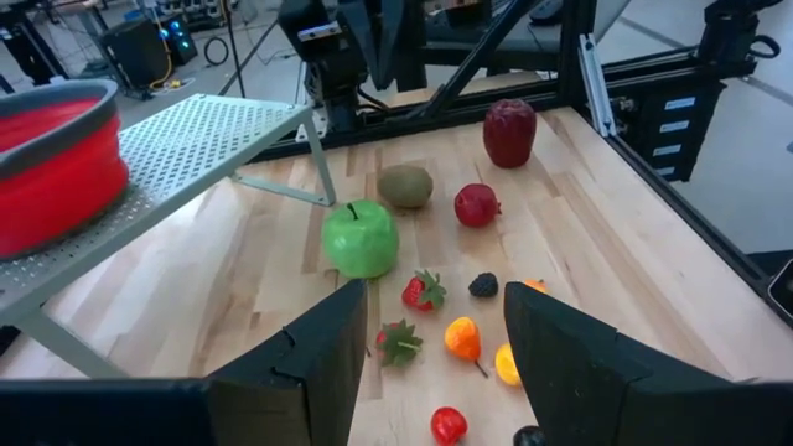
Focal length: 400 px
From the camera's view, which side of the gripper, left or right, is the same side the red apple at column 511, row 119 is on? -> right
Which border of the image, right or left, is farther from the red bowl at column 65, row 174? -> right
Sweeping your gaze down the frame from its upper edge, which would you notice first, the red apple at column 511, row 119 or the green apple at column 359, row 227? -> the red apple
When swapping the green apple at column 359, row 227 and the dark berry at column 483, row 289, which object travels toward the left of the frame: the green apple at column 359, row 227 or the dark berry at column 483, row 289? -> the dark berry
Using screen coordinates where y increases downward, is the dy needed to move a cursor from the green apple at column 359, row 227 to the red apple at column 511, row 119 positive or negative? -> negative
If the green apple at column 359, row 227 and the red apple at column 511, row 119 traded places, would the red apple at column 511, row 119 end up to the right or left of the green apple at column 359, row 227? -> left
